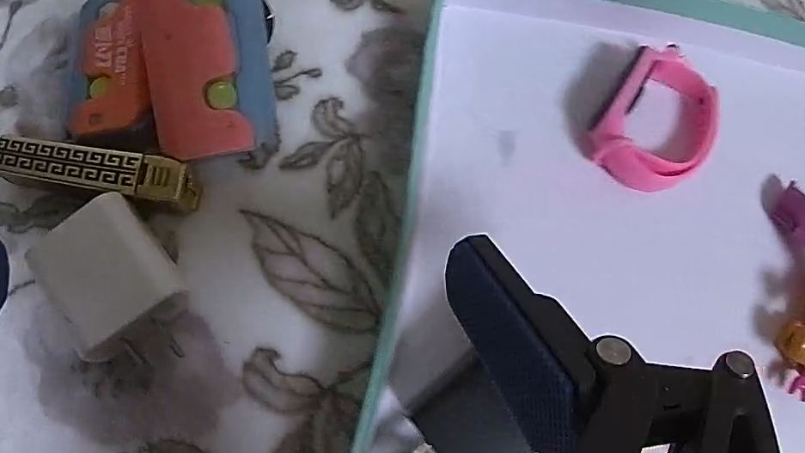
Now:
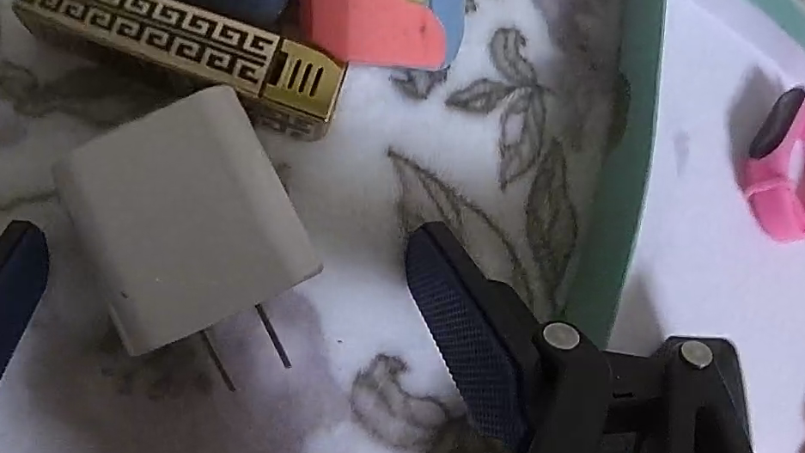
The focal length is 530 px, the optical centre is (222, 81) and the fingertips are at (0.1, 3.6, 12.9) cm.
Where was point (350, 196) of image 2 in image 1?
[218, 245]
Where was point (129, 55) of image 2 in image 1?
[61, 184]
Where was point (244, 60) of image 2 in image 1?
[123, 173]
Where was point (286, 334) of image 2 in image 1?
[189, 343]
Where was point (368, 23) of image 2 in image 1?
[191, 132]
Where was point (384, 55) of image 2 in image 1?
[207, 150]
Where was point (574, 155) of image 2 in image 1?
[394, 178]
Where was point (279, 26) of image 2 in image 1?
[145, 146]
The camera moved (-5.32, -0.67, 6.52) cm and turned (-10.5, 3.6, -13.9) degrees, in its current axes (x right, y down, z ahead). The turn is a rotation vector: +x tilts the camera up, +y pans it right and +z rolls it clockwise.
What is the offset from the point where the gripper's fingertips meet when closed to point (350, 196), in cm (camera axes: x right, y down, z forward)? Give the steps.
Match in image 1: (218, 245)
Lens distortion: small
Without the rotation = (218, 245) rotated by (10.5, -3.6, 13.9) degrees = (159, 135)
Shift in x = 159 - 350 = -191 px
Pixels from centre = 159 - 222 = -63 px
Depth = (focal length * move right - pixels from centre * move ahead) / shift = (530 * (-5.32) - (-63) * 6.52) / (-191) = (-2819.6 - (-410.76)) / (-191) = -2408.84 / (-191) = 12.6 cm
Right of the camera = (x - centre x) * depth / focal length = (350 - 222) * 12.6 / 530 = 3.0 cm
Down from the camera = (y - centre y) * depth / focal length = (196 - 81) * 12.6 / 530 = 2.7 cm
Offset = (right, down, depth) - fingertips = (3.0, 2.7, 12.6) - (0.1, 3.6, 12.9) = (2.9, -0.9, -0.3) cm
Between the fingers? maybe
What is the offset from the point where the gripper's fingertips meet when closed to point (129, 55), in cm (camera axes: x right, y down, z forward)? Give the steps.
Match in image 1: (61, 184)
Lens distortion: too large to triangulate
Depth by eye: about 11.9 cm
Right of the camera = (x - centre x) * depth / focal length = (129 - 222) * 11.9 / 530 = -2.1 cm
Down from the camera = (y - centre y) * depth / focal length = (55 - 81) * 11.9 / 530 = -0.6 cm
Offset = (right, down, depth) - fingertips = (-2.1, -0.6, 11.9) - (0.1, 3.6, 12.9) = (-2.2, -4.2, -1.0) cm
Between the fingers? no
